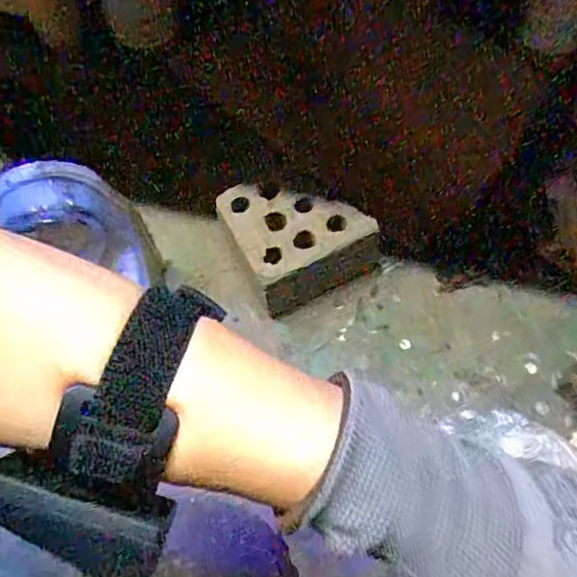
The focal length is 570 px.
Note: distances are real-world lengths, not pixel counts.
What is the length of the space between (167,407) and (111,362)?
0.022 m

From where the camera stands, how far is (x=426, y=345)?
0.550m

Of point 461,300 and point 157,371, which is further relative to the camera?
point 461,300

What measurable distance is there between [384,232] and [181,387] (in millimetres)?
409

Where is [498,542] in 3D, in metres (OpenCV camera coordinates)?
(0.069, 0.084, 0.187)

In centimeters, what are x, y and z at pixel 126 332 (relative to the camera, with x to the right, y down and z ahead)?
(-5.0, 1.4, 17.8)

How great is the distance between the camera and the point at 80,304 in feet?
0.565

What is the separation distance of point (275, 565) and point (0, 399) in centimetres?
36.9

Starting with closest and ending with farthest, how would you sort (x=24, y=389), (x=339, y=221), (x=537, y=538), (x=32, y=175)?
1. (x=24, y=389)
2. (x=537, y=538)
3. (x=32, y=175)
4. (x=339, y=221)

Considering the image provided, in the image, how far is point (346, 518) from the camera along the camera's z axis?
180 millimetres

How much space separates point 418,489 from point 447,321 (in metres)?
0.392

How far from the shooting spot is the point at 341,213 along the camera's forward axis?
517 millimetres

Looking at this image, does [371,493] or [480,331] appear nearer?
[371,493]

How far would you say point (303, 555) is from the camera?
46.9cm

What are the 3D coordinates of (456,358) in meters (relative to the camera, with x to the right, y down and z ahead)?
(0.159, 0.066, 0.543)

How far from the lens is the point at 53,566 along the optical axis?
0.489 metres

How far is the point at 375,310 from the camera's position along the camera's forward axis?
0.563 metres

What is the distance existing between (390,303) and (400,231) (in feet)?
0.231

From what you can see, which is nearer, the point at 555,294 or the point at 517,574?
the point at 517,574

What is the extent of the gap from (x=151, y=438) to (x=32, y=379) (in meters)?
0.040

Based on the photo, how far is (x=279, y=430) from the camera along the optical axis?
0.198 m

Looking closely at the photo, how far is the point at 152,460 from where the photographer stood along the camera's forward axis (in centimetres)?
18.2

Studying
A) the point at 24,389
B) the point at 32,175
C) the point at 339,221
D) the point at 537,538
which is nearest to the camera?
the point at 24,389
